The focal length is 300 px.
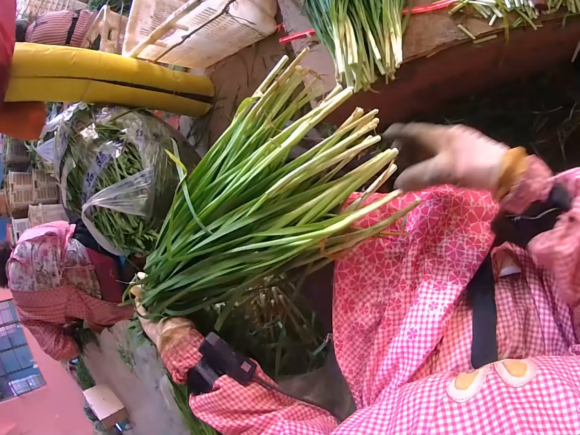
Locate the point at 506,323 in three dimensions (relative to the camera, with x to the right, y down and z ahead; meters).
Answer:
(0.219, 0.119, 0.234)

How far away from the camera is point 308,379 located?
41.2 centimetres

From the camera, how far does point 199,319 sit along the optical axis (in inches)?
16.04

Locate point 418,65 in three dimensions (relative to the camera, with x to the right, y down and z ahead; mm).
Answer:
(193, -240, 387)

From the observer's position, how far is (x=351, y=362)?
0.342 m

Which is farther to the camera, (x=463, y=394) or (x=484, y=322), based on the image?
(x=484, y=322)

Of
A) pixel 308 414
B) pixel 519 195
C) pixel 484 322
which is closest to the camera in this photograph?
pixel 519 195

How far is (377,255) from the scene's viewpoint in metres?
0.338

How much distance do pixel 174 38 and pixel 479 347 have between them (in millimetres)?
975

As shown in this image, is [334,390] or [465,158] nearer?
[465,158]

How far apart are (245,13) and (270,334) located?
0.793 meters

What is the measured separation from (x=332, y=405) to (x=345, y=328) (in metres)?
0.198

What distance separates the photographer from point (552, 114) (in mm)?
415

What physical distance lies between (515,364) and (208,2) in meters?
0.874

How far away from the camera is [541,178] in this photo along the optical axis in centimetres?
18.5

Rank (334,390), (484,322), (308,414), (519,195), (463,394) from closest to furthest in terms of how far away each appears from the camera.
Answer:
(463,394)
(519,195)
(484,322)
(308,414)
(334,390)

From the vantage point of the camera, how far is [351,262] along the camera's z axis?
0.337 m

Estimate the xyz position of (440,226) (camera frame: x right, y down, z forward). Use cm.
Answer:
(18.0, 1.3, 32.2)

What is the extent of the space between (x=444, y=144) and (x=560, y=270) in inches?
6.49

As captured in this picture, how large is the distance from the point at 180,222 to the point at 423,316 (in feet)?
0.976

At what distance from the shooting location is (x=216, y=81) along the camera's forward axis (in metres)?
1.005

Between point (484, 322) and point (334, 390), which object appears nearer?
point (484, 322)

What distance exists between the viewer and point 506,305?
244 millimetres
